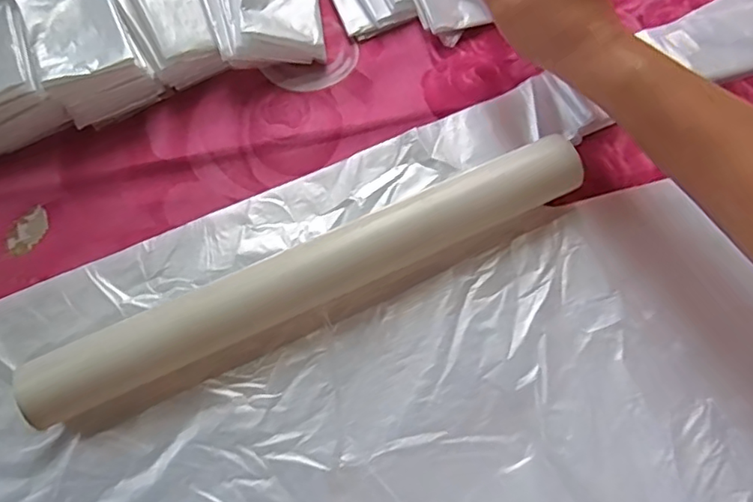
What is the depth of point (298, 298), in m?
0.331
